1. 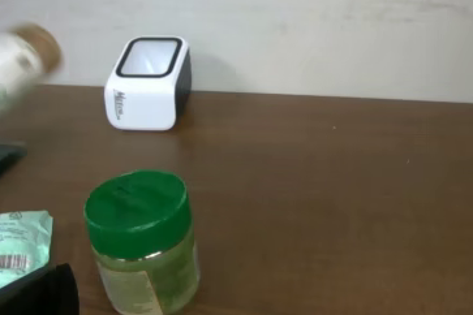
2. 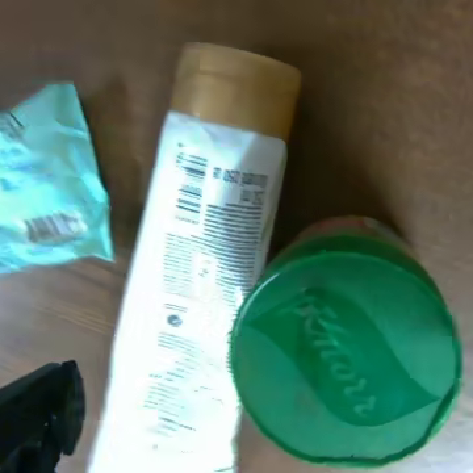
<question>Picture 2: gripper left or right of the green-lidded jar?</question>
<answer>left</answer>
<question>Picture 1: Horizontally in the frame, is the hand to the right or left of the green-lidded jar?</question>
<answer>right</answer>
